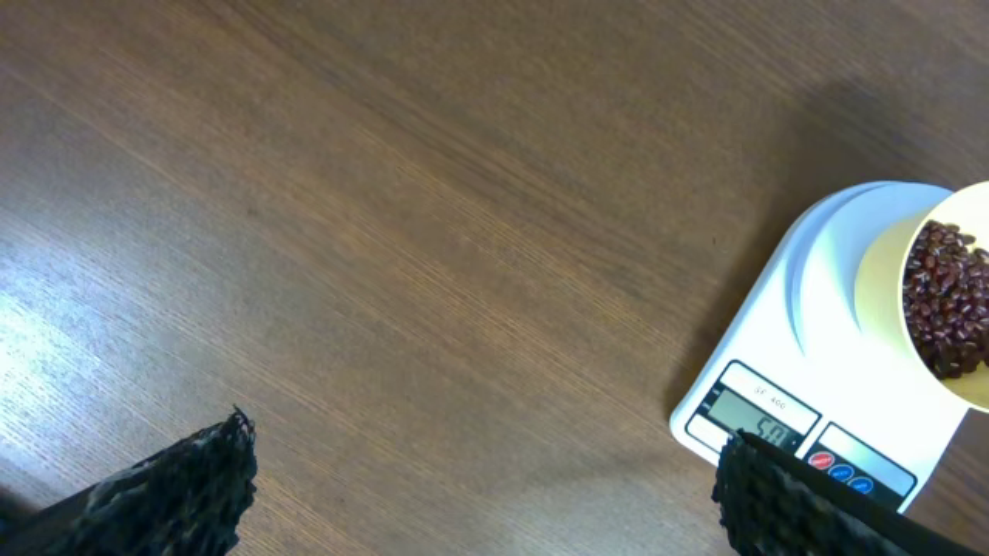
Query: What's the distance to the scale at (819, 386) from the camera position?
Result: 307 millimeters
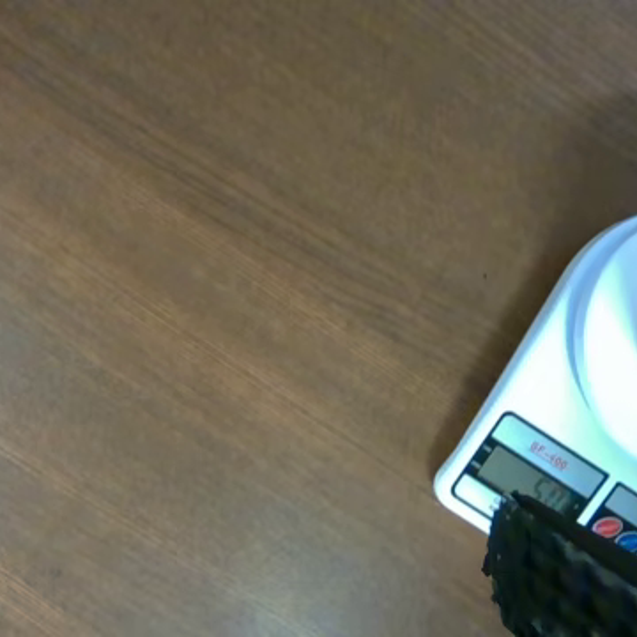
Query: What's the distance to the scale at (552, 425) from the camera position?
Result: 307 millimeters
